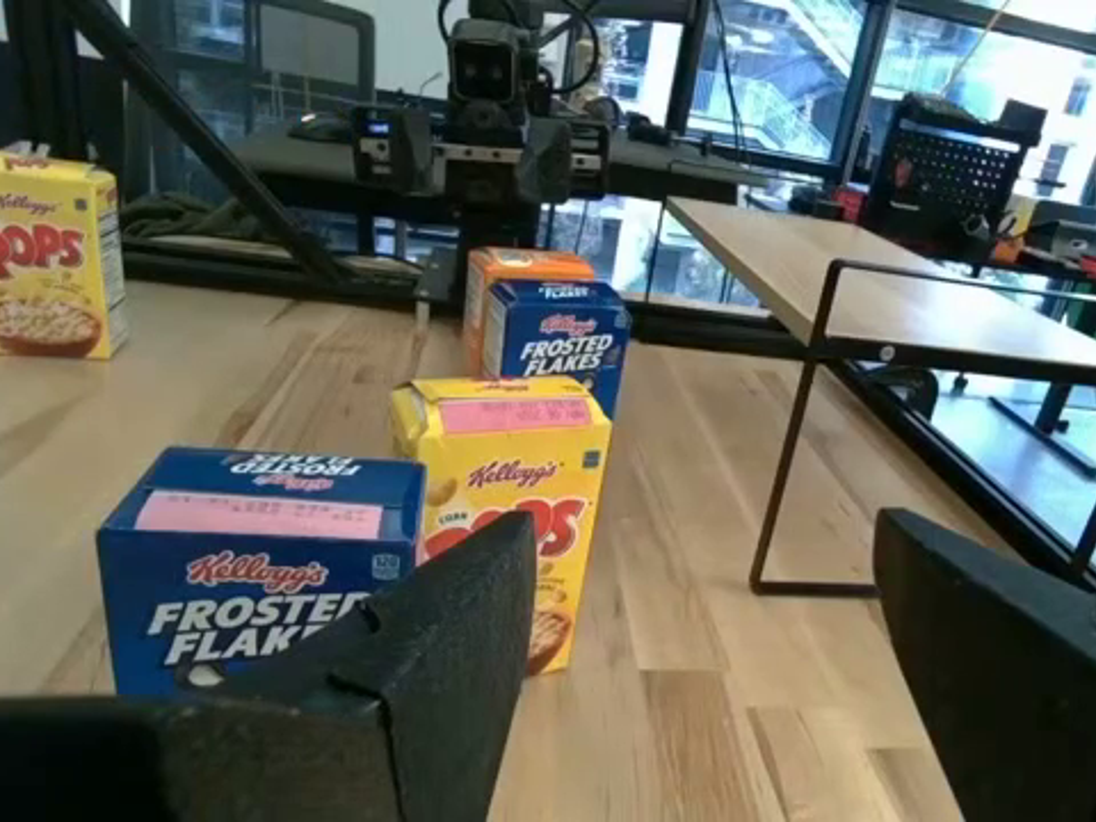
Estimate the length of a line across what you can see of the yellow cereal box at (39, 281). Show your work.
Real size ≈ 12.7 cm
Edge pixels: (31, 159), (44, 354)
Size in the image = √((44 - 31)² + (354 - 159)²) = 195 px
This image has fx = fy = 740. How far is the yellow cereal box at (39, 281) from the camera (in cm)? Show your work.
Distance = focal length × real size / size in the image = 740 × 12.7 / 195 = 48.2 cm
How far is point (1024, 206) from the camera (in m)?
2.565
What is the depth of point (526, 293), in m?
0.399
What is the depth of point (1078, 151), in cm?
380.0
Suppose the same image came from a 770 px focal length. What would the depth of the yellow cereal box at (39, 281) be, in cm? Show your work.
Distance = focal length × real size / size in the image = 770 × 12.7 / 195 = 50.1 cm
